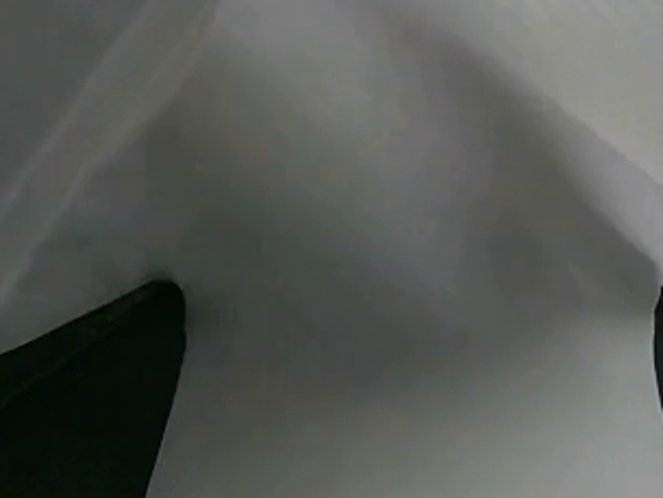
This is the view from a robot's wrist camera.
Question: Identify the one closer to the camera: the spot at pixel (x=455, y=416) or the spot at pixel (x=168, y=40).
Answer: The spot at pixel (x=168, y=40)

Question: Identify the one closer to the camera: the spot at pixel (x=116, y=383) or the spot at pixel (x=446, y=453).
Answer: The spot at pixel (x=116, y=383)

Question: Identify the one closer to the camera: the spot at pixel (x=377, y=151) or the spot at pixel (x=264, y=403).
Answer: The spot at pixel (x=377, y=151)

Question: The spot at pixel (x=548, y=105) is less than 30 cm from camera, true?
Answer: Yes

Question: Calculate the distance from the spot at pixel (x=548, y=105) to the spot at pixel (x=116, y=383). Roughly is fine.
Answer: Approx. 8 cm

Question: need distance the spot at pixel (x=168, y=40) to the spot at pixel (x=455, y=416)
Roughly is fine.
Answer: Approx. 10 cm

